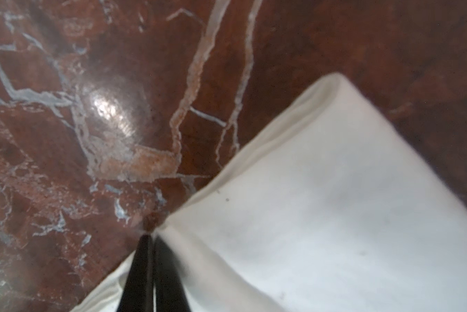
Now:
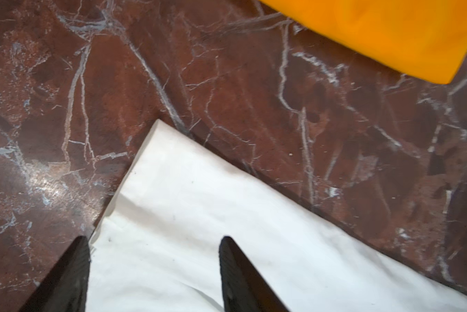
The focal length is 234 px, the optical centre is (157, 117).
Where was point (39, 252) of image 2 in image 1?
[97, 278]
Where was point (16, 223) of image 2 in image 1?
[65, 229]
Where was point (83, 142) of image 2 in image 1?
[222, 121]
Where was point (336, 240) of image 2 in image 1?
out of view
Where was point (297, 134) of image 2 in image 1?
out of view
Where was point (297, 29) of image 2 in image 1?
out of view
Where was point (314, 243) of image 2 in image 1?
out of view
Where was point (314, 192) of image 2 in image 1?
out of view
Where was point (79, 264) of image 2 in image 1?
on the gripper
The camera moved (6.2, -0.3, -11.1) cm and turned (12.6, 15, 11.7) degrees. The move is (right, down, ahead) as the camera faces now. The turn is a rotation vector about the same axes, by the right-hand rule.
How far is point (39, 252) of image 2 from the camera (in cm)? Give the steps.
Same point in image 1: (97, 278)
Lens distortion: small, but non-square pixels can throw off triangulation
Estimated depth ≈ 19.6 cm
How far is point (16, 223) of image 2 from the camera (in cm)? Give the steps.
Same point in image 1: (65, 229)
Lens distortion: small, but non-square pixels can throw off triangulation
Estimated depth ≈ 18.9 cm
